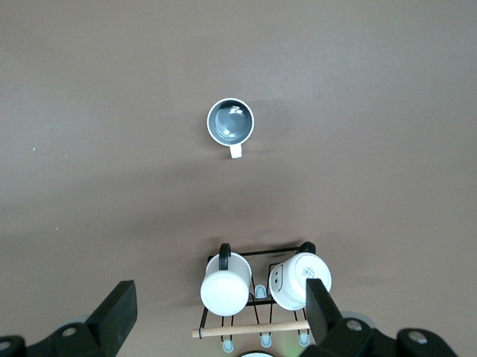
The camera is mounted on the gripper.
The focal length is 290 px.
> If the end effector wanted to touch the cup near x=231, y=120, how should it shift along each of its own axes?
Left: 0.3 centimetres, up: 12.7 centimetres, forward: 41.3 centimetres.
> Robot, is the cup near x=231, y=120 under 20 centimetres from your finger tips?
No.
